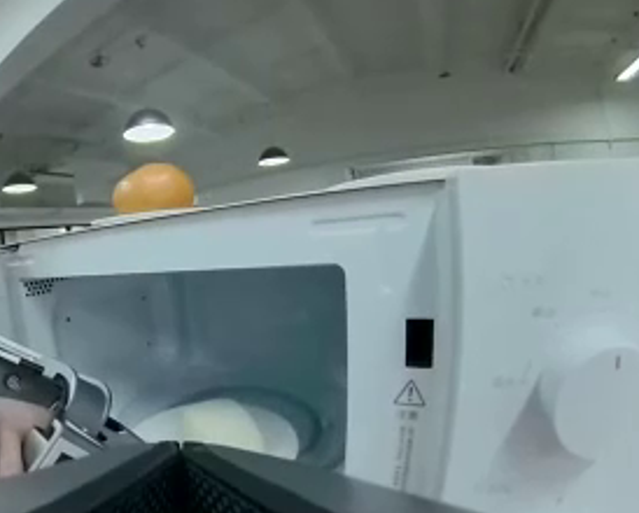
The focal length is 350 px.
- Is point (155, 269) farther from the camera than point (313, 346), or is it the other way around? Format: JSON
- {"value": "point (313, 346)"}
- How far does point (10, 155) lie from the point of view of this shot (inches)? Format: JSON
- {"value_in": 154.3}
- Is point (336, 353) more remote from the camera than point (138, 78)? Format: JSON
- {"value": false}
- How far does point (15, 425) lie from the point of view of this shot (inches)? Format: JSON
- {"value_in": 4.0}
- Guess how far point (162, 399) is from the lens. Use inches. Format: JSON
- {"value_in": 14.6}
